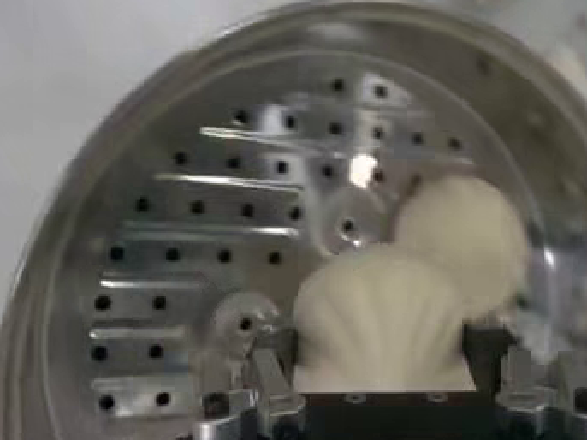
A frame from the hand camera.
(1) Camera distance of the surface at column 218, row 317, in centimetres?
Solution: It's roughly 29.2 centimetres from the lens.
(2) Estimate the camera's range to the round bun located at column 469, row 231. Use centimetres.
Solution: It's 29.0 centimetres away.
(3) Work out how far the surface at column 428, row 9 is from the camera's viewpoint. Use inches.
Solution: Estimated at 10.0 inches.
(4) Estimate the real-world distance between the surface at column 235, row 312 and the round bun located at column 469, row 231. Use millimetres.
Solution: Close to 129 millimetres.
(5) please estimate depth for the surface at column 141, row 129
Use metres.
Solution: 0.262 metres from the camera.
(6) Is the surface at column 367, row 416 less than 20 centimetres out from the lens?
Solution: yes
